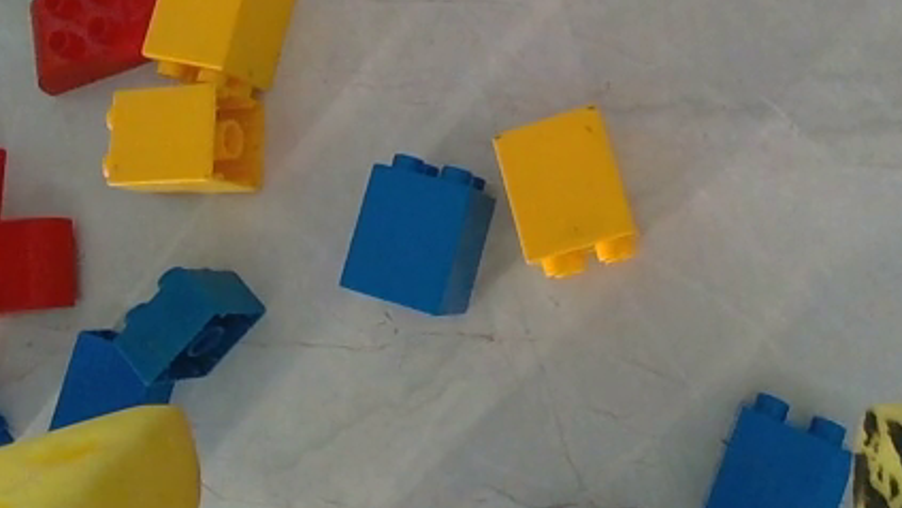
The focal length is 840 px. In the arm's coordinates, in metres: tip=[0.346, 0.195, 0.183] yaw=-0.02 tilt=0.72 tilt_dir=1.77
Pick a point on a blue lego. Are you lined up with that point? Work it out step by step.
Blue lego: pixel (777, 472)
Spot straight below the gripper: (629, 377)
Offset right in the image ≈ 0.040 m
Offset up in the image ≈ -0.024 m
Image right, in the arm's axes = (cos(yaw), sin(yaw)) = (cos(-0.02), sin(-0.02)) = (1.000, -0.020)
Image up, in the arm's axes = (-sin(yaw), cos(yaw)) = (0.020, 1.000)
Move = offset right × image right + offset up × image up = 0.040 × (1.000, -0.020) + (-0.024) × (0.020, 1.000) = (0.040, -0.025) m
Goal = tip + move = (0.346, 0.195) + (0.040, -0.025) = (0.386, 0.170) m
Distance to move = √(0.040² + (-0.025)²) = 0.047 m
Lined up (within 0.02 m)? 0.047 ≥ 0.02, so no
